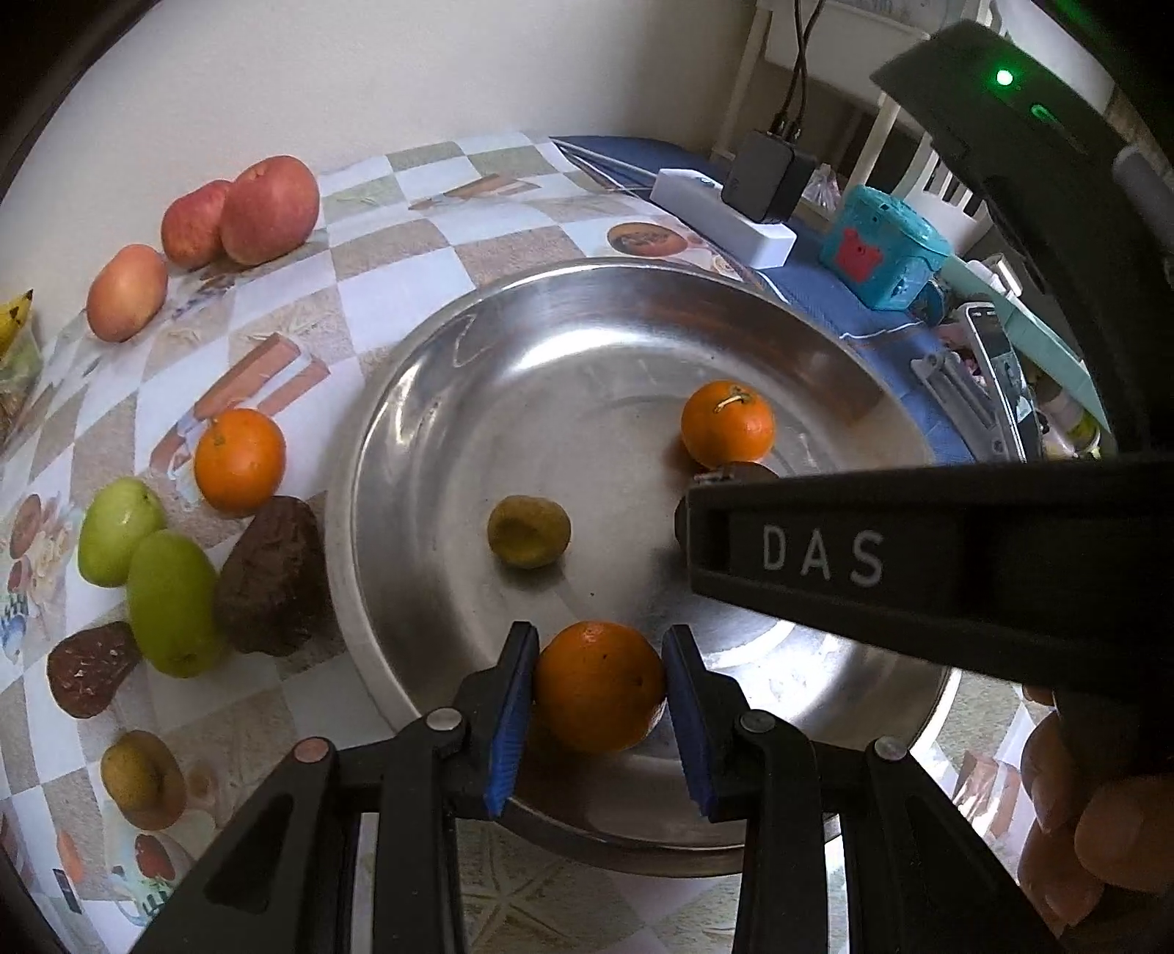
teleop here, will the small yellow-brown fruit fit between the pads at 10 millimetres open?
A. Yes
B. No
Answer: B
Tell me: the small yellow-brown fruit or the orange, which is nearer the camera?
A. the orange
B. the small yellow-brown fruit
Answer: A
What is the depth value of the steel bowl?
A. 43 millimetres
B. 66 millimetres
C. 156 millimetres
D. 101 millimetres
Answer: C
